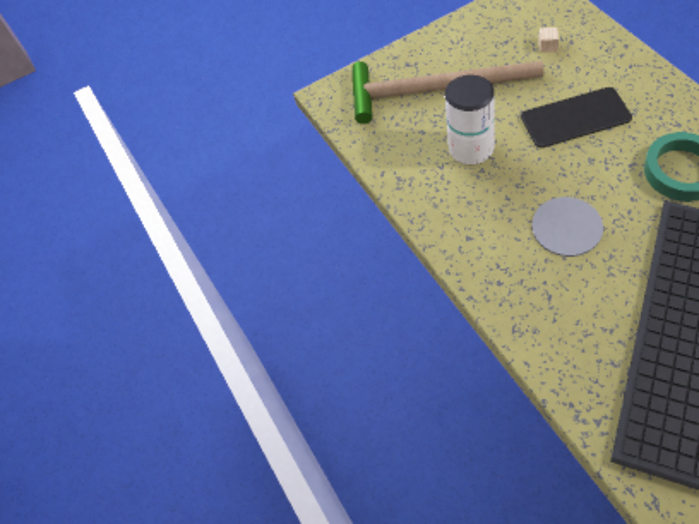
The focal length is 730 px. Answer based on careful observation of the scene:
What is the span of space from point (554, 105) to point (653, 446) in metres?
0.513

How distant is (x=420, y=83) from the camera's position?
1105 mm

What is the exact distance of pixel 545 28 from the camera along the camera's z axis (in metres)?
1.120

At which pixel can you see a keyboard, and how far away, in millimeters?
[694,351], 831 millimeters

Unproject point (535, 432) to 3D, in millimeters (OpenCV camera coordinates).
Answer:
(369, 338, 1461)

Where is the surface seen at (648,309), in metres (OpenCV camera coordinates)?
(0.361, 0.058, 0.867)

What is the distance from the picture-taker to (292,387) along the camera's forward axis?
159.7cm

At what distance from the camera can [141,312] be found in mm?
1755

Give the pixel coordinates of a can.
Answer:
(470, 119)

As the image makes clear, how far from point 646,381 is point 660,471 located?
10.0cm

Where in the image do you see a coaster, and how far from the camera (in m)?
(567, 226), 0.955 m

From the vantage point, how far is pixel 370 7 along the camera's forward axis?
219.4cm

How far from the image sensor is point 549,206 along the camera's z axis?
3.204 feet

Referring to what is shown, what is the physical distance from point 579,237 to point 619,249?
52 mm

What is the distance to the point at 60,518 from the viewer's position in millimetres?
1538

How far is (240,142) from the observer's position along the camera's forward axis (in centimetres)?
198.3
